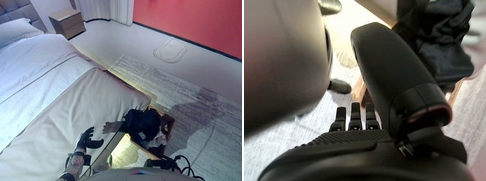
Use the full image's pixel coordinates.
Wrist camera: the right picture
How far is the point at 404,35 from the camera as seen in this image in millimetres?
487

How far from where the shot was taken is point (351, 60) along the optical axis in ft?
2.468

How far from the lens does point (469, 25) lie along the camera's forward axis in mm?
388

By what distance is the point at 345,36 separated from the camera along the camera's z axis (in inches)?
28.35

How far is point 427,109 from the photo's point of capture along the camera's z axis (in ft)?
0.164

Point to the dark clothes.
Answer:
(440,42)
